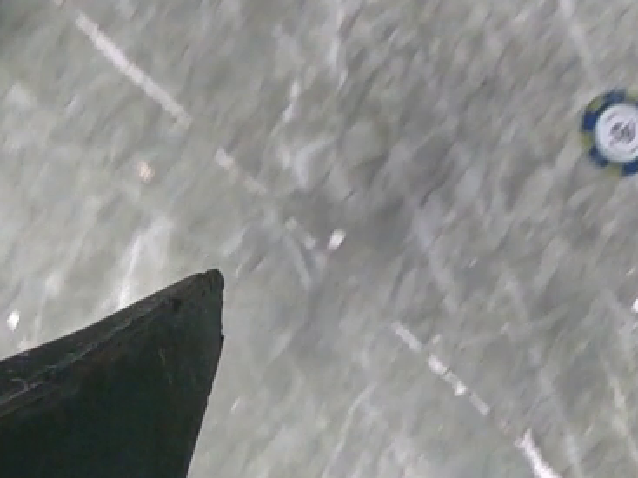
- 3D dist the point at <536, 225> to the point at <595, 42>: 9 cm
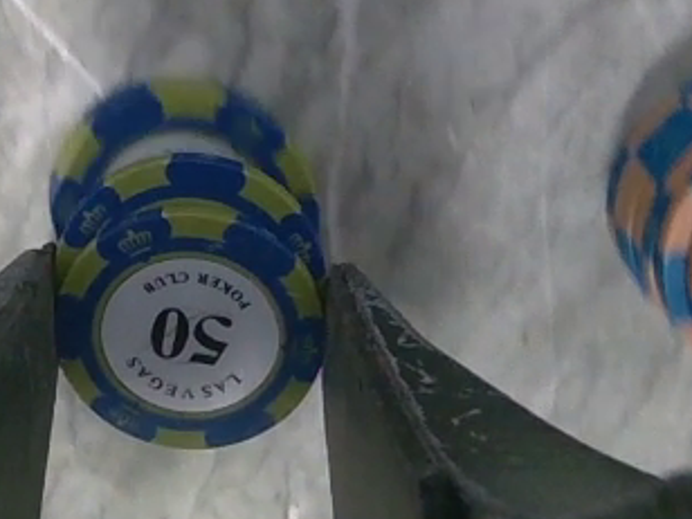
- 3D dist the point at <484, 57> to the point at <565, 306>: 4 cm
